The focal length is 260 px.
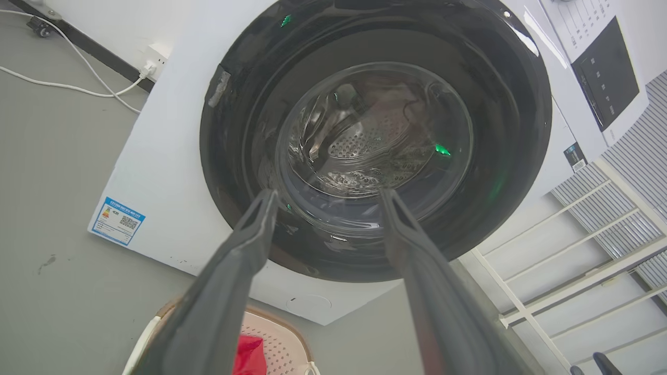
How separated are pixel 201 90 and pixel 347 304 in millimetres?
579

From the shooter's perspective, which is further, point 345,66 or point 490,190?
point 490,190

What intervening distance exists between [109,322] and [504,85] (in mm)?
725

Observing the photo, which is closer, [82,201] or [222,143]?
[222,143]

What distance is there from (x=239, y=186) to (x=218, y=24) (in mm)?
216

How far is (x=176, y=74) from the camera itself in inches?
12.59

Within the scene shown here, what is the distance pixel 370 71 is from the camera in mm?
334

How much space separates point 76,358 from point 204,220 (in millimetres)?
283

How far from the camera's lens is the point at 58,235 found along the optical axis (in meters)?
0.46

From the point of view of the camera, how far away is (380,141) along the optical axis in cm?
44.0

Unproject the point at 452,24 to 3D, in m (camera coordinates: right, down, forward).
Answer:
(0.134, -0.173, 0.281)

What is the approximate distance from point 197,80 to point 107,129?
0.58m

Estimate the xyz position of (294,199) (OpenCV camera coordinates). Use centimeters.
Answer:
(-6.8, 3.7, 44.7)

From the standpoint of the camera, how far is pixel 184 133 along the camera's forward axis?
364mm

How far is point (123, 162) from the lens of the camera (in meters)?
0.39

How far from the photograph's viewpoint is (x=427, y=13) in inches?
10.80

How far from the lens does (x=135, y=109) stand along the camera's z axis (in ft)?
2.67

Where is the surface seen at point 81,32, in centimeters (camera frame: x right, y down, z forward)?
(-83.2, -48.4, 78.9)

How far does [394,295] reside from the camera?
1083 mm

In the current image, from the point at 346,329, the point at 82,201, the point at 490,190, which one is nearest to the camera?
the point at 490,190

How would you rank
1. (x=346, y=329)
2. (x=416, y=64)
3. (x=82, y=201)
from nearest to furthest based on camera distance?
(x=416, y=64), (x=82, y=201), (x=346, y=329)

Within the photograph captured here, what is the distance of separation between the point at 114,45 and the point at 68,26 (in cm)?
15.6

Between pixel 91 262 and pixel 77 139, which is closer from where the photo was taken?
pixel 91 262
